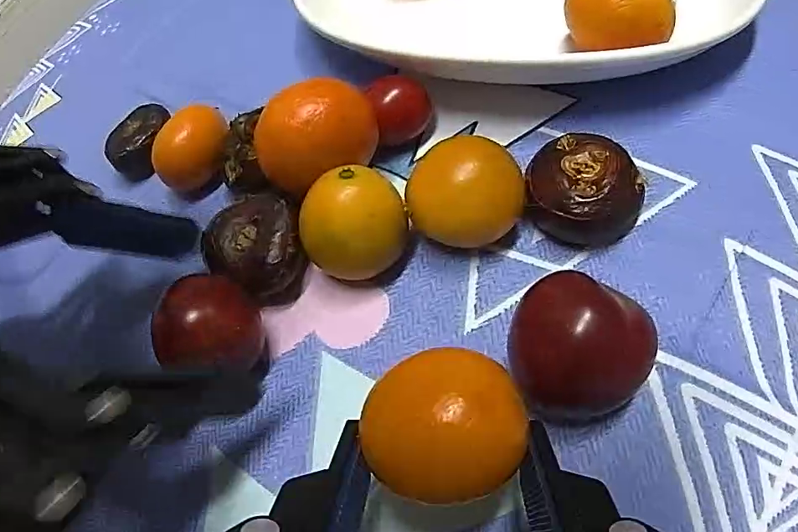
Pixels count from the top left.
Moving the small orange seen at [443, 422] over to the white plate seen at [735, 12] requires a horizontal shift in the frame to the right.
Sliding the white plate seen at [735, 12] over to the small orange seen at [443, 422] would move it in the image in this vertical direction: down.
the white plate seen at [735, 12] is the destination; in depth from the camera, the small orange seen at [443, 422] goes farther
